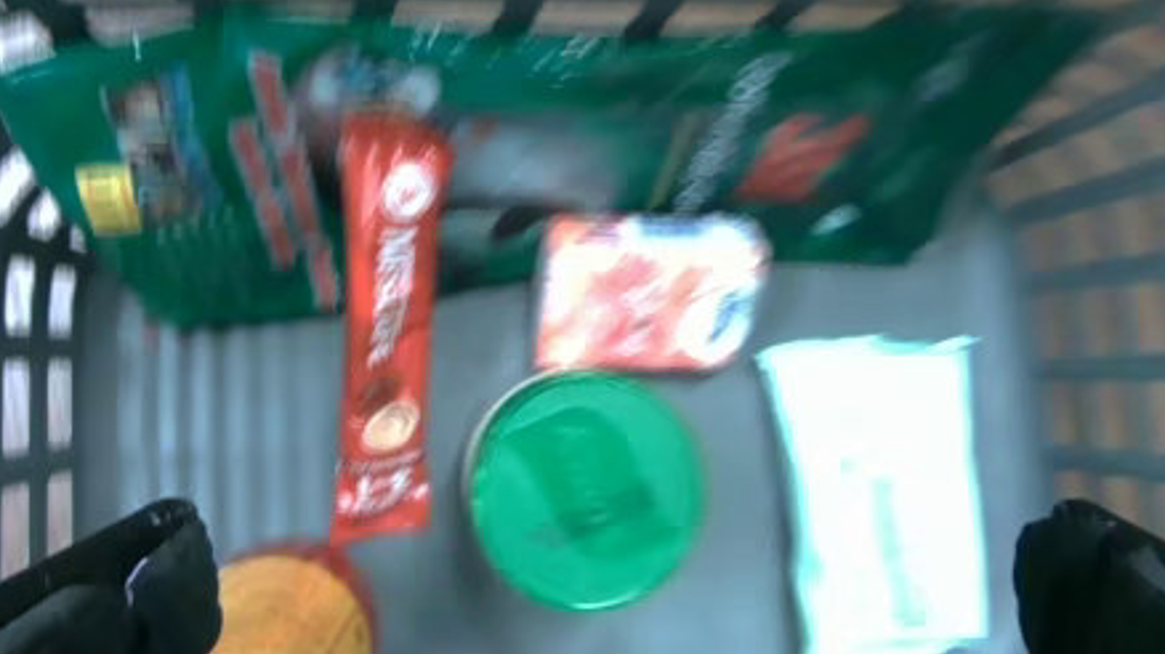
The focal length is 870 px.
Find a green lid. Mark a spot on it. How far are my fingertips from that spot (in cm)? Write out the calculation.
Where the fingertips would meet: at (622, 546), depth ~ 9.5 cm
Green lid: at (583, 469), depth ~ 24.0 cm
Forward = object depth - fingertip depth = 24.0 - 9.5 = 14.5 cm
Right of the fingertips ~ -1.2 cm
Down from the fingertips ~ 3.0 cm
Straight-line distance = sqrt(forward**2 + right**2 + down**2) = sqrt(14.5**2 + (-1.2)**2 + 3.0**2) = 14.9 cm
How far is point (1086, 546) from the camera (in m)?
0.09
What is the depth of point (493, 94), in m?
0.23
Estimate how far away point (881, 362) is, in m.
0.33
